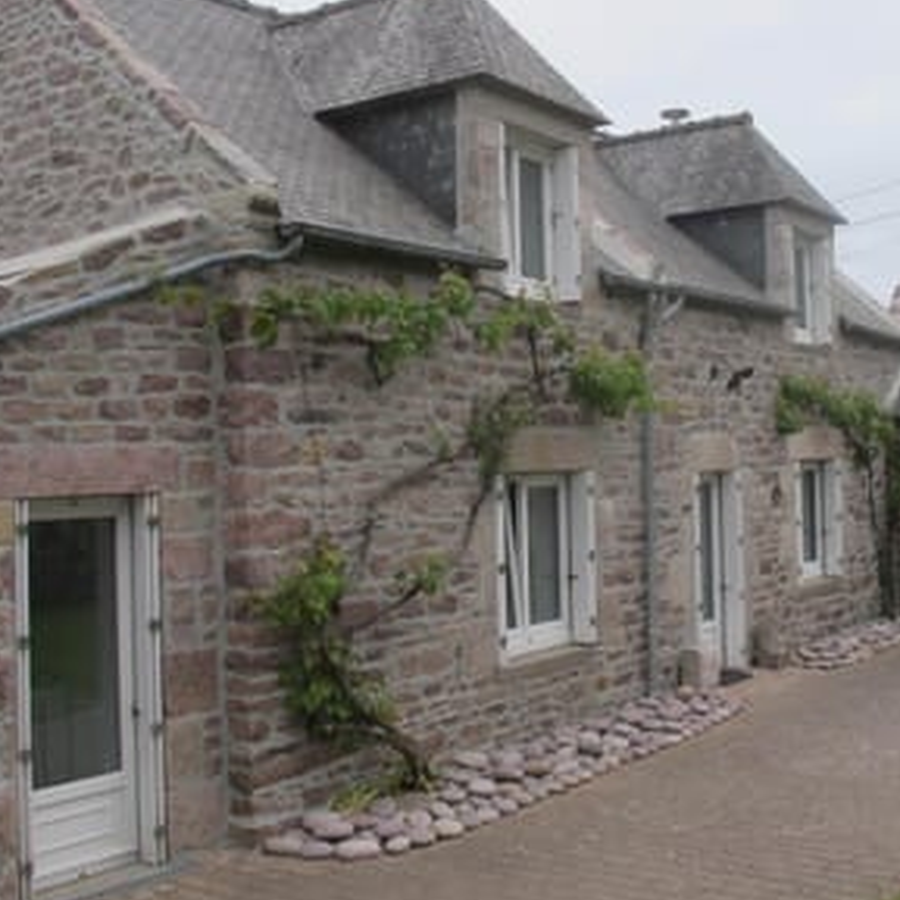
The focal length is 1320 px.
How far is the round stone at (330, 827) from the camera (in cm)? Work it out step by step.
Edges: (301, 820), (354, 830)
Actual span ≈ 31.4 cm
Apparent span = sqrt((354 - 301)^2 + (830 - 820)^2) = 54 px
Depth = focal length * actual span / apparent span = 1320 * 31.4 / 54 = 767.6 cm
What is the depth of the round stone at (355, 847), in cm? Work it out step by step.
Edges: (335, 851), (381, 846)
Actual span ≈ 26.7 cm
Apparent span = sqrt((381 - 335)^2 + (851 - 846)^2) = 46 px
Depth = focal length * actual span / apparent span = 1320 * 26.7 / 46 = 766.2 cm
